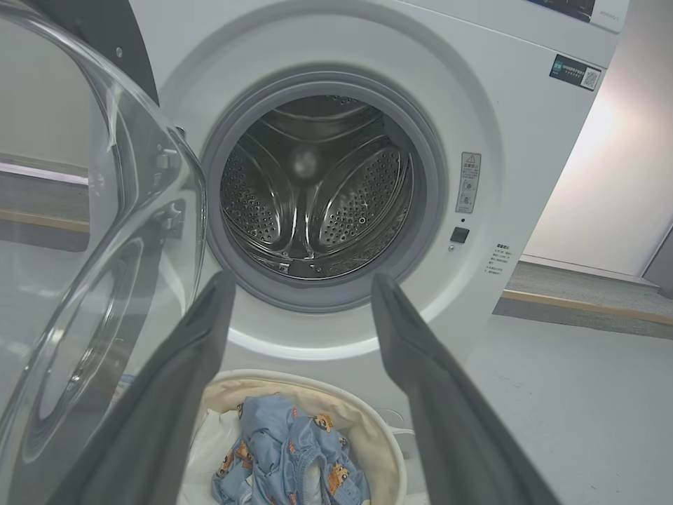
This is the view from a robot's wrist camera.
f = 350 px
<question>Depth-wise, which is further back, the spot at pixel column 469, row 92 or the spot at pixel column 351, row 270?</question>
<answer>The spot at pixel column 351, row 270</answer>
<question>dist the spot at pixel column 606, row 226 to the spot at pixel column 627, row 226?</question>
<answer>About 3.7 in</answer>
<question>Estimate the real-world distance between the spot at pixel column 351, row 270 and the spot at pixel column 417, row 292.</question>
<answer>About 4.3 in</answer>
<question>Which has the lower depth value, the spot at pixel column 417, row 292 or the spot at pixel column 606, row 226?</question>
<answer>The spot at pixel column 417, row 292</answer>
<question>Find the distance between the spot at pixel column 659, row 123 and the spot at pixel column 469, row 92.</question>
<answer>About 56.8 in</answer>
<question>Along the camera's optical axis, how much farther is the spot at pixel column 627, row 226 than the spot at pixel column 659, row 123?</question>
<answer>About 10.6 in</answer>
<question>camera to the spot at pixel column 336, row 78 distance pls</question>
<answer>About 16.1 in</answer>
